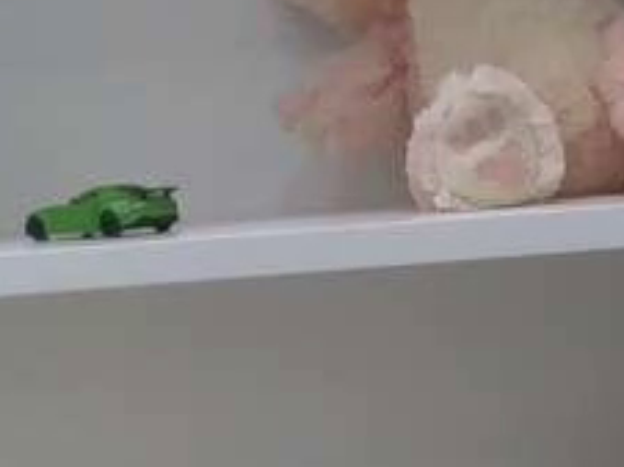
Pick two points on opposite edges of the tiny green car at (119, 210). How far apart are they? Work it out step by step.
Actual size ≈ 7.7 cm
Edges: (27, 219), (178, 205)
Size in the image = √((178 - 27)² + (219 - 205)²) = 152 px
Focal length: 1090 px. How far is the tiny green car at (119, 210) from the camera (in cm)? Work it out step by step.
Depth = focal length × actual size / size in the image = 1090 × 7.7 / 152 = 55.2 cm
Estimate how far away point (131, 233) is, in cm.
51.7
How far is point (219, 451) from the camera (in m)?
0.70
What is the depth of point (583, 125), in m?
0.55
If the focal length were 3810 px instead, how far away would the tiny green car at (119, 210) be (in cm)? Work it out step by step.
Depth = focal length × actual size / size in the image = 3810 × 7.7 / 152 = 193.0 cm
